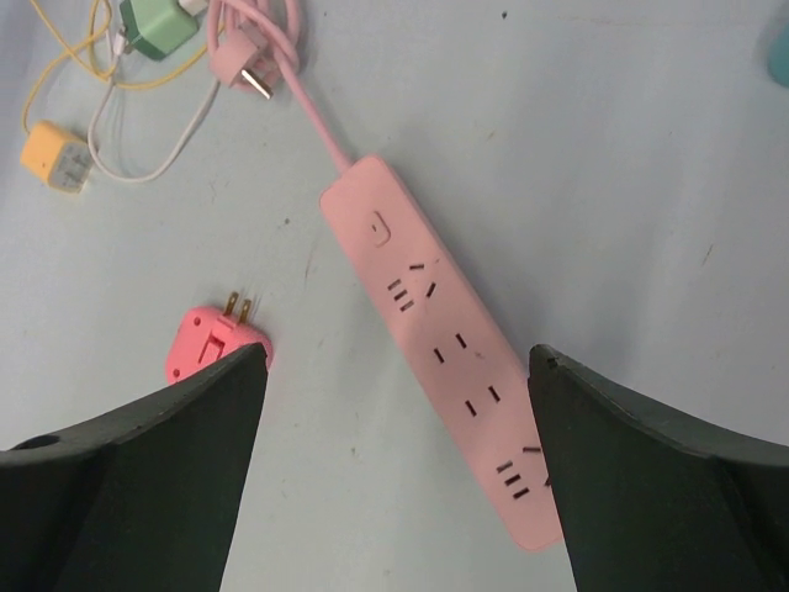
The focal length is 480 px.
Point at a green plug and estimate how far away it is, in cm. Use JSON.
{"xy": [160, 25], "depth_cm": 33.5}
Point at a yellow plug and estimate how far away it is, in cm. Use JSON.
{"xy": [56, 154], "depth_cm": 35.7}
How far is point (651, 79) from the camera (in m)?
0.229
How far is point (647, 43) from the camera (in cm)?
23.2
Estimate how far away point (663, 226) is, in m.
0.220
